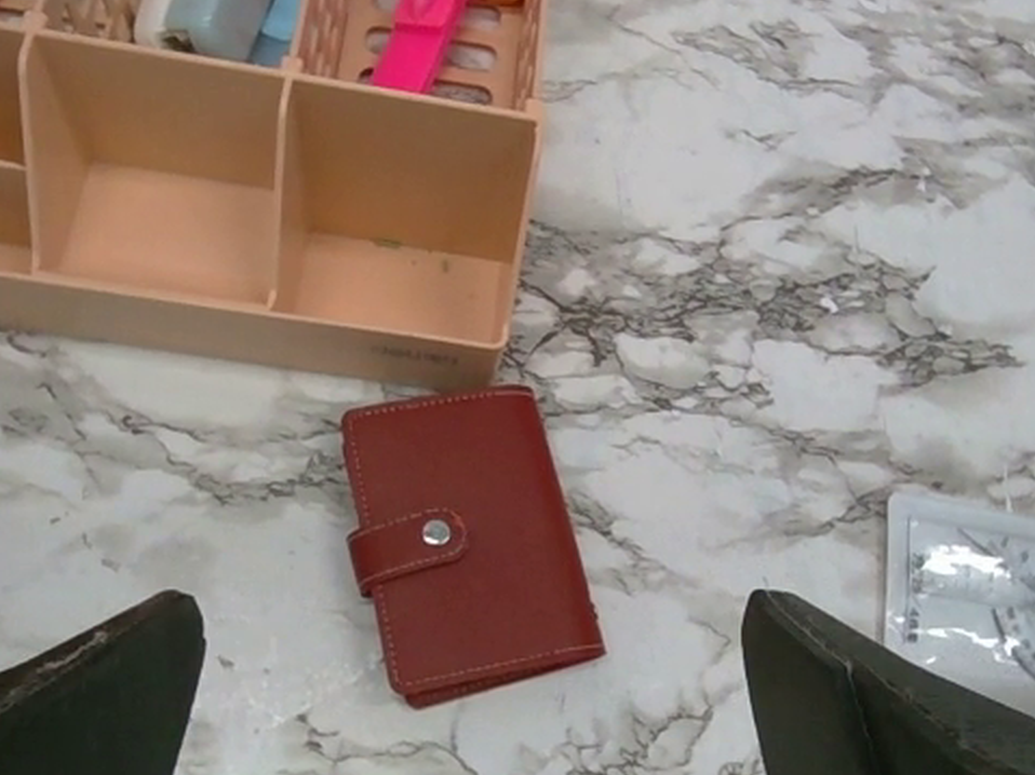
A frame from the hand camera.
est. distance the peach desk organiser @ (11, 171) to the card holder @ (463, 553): 20 centimeters
